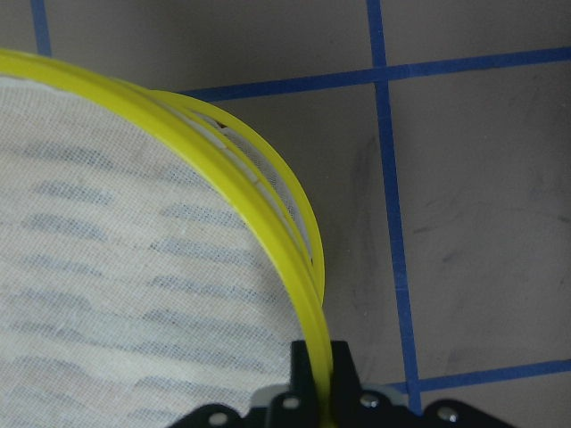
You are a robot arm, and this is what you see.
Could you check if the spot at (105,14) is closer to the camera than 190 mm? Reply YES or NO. NO
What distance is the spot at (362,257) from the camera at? 310 mm, roughly.
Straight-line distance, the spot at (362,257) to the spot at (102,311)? About 196 mm, straight-line.
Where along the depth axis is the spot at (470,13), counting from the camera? Around 302 mm.
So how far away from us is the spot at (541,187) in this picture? The spot at (541,187) sits about 311 mm away.
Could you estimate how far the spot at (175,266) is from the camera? Maybe 157 mm.
